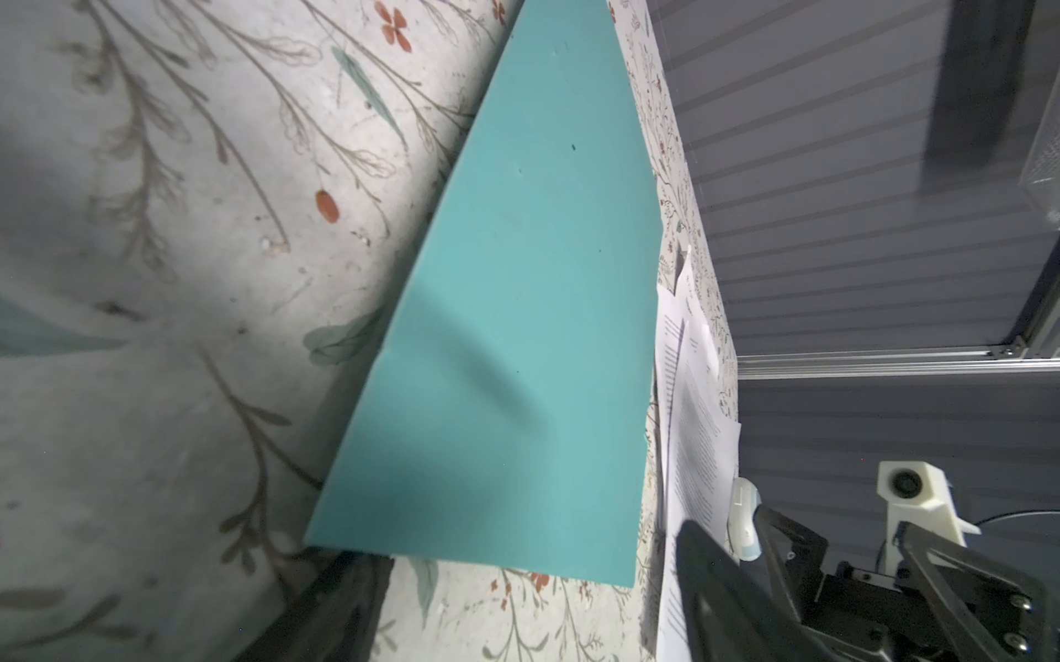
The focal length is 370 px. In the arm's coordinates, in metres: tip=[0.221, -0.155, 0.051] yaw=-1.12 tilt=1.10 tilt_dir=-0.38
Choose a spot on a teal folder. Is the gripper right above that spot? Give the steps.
Teal folder: pixel (487, 465)
Where the gripper would land: (448, 526)
Offset right in the image ≈ 0.017 m
Offset up in the image ≈ 0.014 m
Image right, in the arm's axes = (cos(yaw), sin(yaw)) = (cos(-1.12), sin(-1.12)) = (0.436, -0.900)
Image up, in the arm's axes = (-sin(yaw), cos(yaw)) = (0.900, 0.436)
Move = offset right * image right + offset up * image up = 0.017 * (0.436, -0.900) + 0.014 * (0.900, 0.436) = (0.020, -0.009) m
New position = tip + move = (0.221, -0.155) + (0.020, -0.009) = (0.241, -0.164) m
Distance to move = sqrt(0.020^2 + (-0.009)^2) = 0.022 m
Lined up (within 0.02 m)? 0.022 >= 0.02, so no
